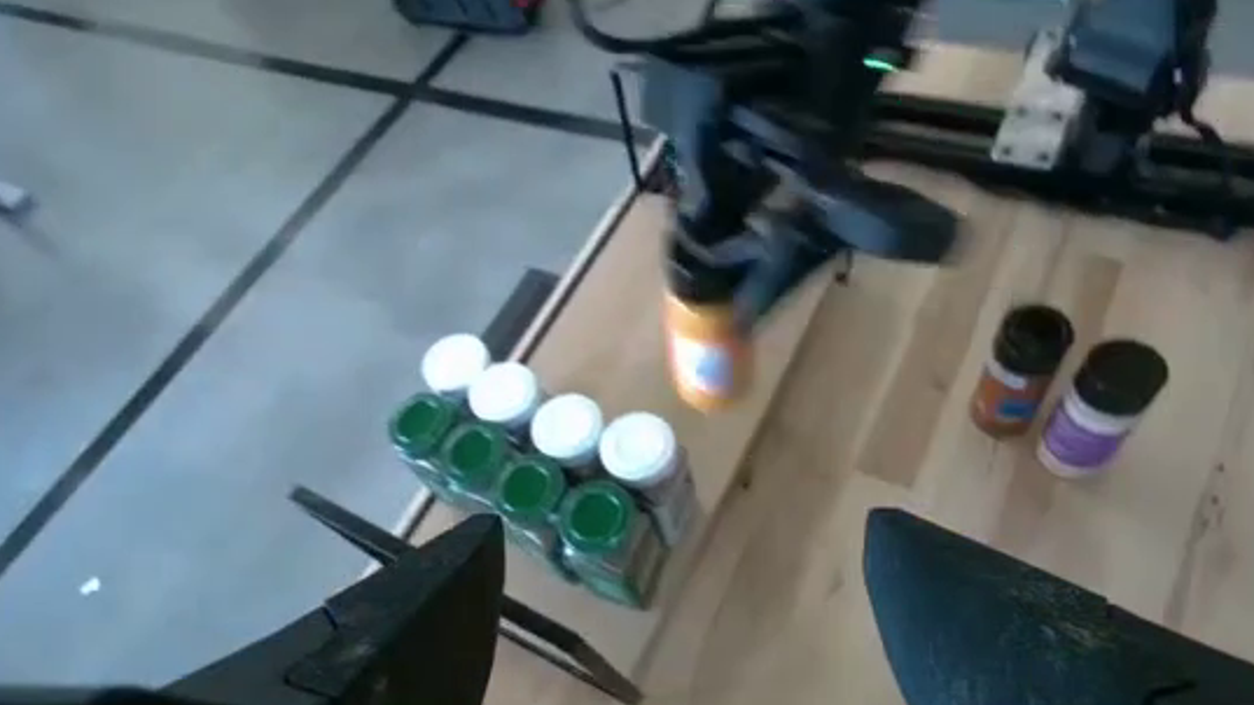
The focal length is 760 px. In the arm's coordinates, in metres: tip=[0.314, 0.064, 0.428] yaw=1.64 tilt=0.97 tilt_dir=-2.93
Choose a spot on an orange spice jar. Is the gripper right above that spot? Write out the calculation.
Orange spice jar: pixel (708, 358)
Going straight down, the gripper lands: below the picture
Offset right in the picture ≈ -0.001 m
Offset up in the picture ≈ 0.206 m
Picture right, in the arm's axes = (cos(yaw), sin(yaw)) = (cos(1.64), sin(1.64)) = (-0.069, 0.998)
Picture up, in the arm's axes = (-sin(yaw), cos(yaw)) = (-0.998, -0.069)
Move = offset right · picture right + offset up · picture up = -0.001 · (-0.069, 0.998) + 0.206 · (-0.998, -0.069) = (-0.206, -0.015) m
Target = tip + move = (0.314, 0.064) + (-0.206, -0.015) = (0.108, 0.049) m
Length of the move = √((-0.206)² + (-0.015)²) = 0.207 m
Lined up (within 0.02 m)? 0.207 ≥ 0.02, so no
